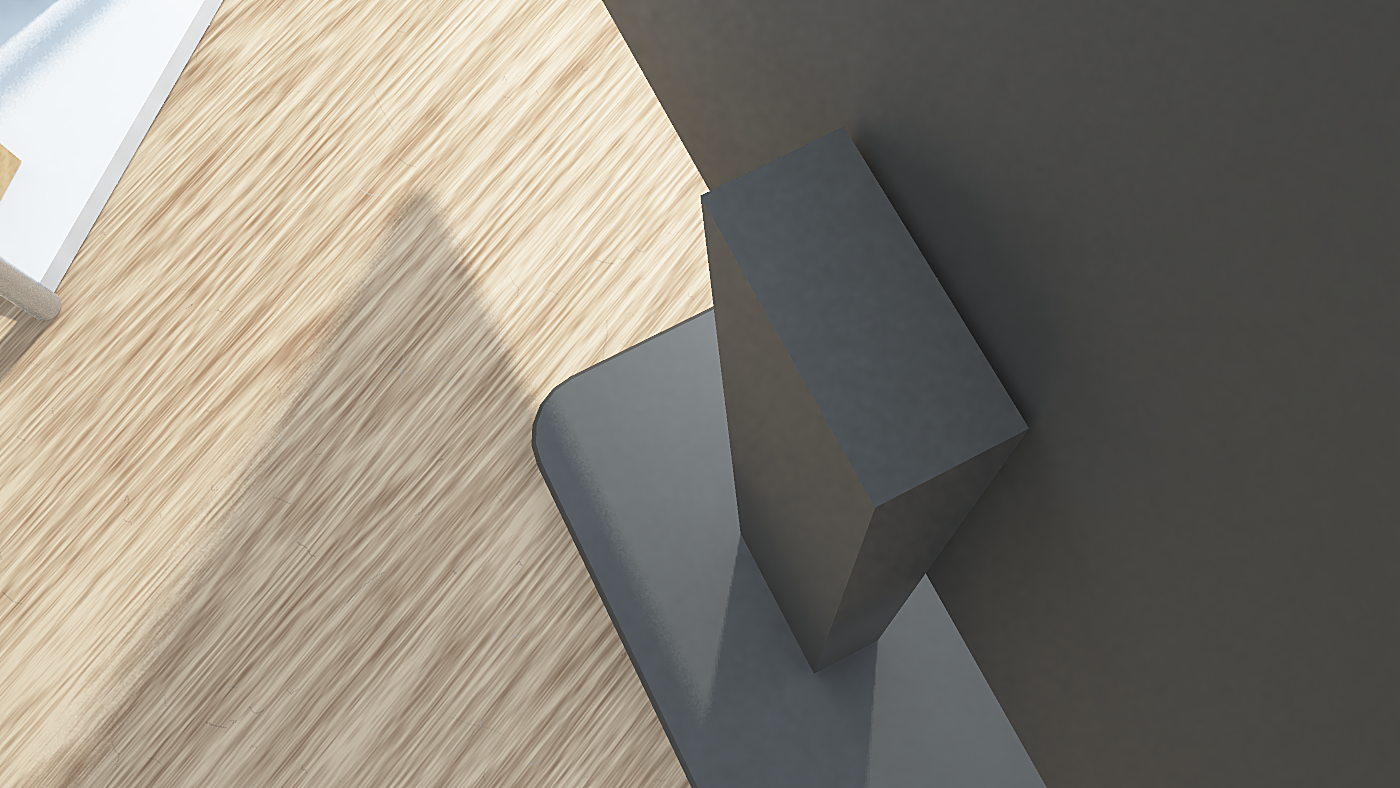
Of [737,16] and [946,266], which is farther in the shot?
[737,16]

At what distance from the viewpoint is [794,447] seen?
8.93 inches

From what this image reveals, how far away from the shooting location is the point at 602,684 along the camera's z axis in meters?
0.450

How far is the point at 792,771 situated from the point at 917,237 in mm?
278

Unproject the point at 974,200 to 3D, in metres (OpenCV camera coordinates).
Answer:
(0.036, -0.025, 0.165)

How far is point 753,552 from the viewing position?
0.437 m

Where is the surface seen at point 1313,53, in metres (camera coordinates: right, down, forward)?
(0.043, -0.024, 0.090)

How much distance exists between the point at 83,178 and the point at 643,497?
0.859ft

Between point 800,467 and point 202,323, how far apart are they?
34.5 cm

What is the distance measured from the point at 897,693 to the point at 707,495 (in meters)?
0.095

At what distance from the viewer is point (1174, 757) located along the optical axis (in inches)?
7.67

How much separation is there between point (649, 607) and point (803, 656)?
56mm

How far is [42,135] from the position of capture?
515 millimetres

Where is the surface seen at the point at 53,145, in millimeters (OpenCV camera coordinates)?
(-261, -100, 513)

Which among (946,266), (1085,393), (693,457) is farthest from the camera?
(693,457)

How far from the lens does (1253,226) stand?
107 mm

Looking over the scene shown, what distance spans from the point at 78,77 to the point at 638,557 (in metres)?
0.308

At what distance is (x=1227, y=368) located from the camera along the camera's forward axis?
0.403ft

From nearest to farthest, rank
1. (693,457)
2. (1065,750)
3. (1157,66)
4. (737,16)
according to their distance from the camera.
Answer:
(1157,66)
(737,16)
(1065,750)
(693,457)

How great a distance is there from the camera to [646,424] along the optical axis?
46.7cm

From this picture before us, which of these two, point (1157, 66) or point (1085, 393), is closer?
point (1157, 66)

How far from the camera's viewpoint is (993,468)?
0.201m

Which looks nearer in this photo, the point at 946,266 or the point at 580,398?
the point at 946,266
